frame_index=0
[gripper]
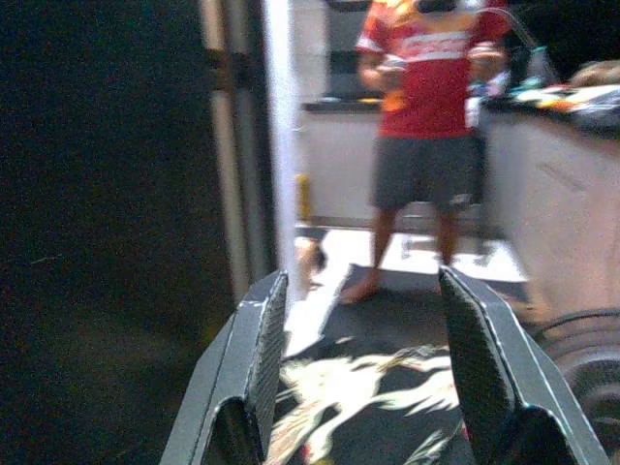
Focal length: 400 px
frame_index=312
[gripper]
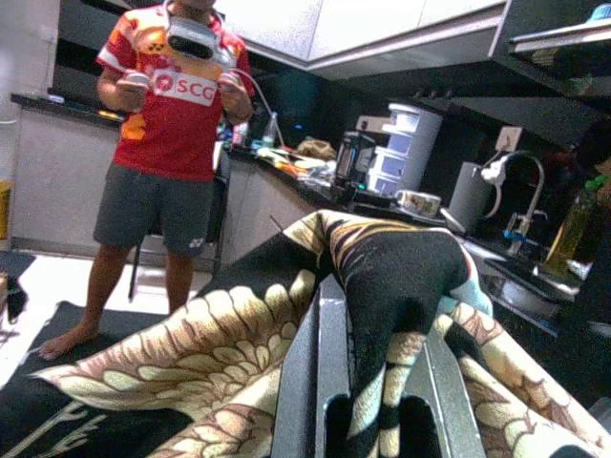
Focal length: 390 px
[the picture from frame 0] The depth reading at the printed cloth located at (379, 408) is 12.8 inches.
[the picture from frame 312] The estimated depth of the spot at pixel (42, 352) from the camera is 45.0 inches.
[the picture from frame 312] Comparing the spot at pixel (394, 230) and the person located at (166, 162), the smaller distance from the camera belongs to the spot at pixel (394, 230).
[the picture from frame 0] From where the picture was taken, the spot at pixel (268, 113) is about 42.8 inches away.
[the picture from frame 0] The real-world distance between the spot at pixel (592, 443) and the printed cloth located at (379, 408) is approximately 11.2 inches.
